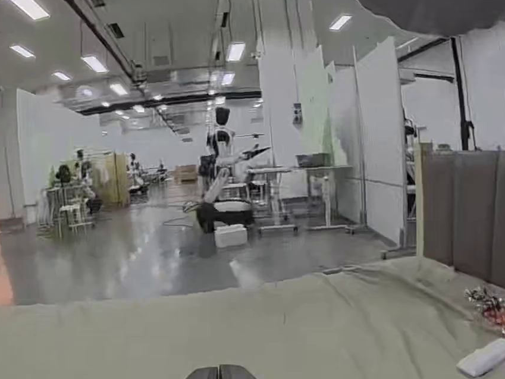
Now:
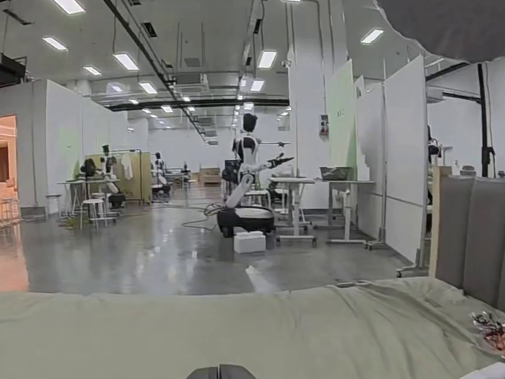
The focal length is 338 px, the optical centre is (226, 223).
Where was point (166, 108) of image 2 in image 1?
[138, 108]
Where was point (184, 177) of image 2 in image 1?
[161, 176]
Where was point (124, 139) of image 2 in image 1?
[98, 142]
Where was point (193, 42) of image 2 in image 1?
[160, 40]
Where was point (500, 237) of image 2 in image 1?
[488, 210]
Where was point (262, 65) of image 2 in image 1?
[232, 58]
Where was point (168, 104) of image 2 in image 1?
[140, 104]
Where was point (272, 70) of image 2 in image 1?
[241, 63]
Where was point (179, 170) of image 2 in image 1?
[155, 169]
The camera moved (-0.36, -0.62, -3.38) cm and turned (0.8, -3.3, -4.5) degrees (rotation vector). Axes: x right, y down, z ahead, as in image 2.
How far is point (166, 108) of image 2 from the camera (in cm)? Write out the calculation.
Match in image 1: (138, 108)
Lens distortion: too large to triangulate
Estimated depth ~ 719.5 cm
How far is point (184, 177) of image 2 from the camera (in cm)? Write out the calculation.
Match in image 1: (161, 176)
Lens distortion: small
Without the rotation = (161, 176) rotated by (-0.8, 3.3, 4.5) degrees = (185, 177)
Disparity in x = 185 - 184 = 1 px, too small to triangulate
Estimated depth ~ 705.2 cm
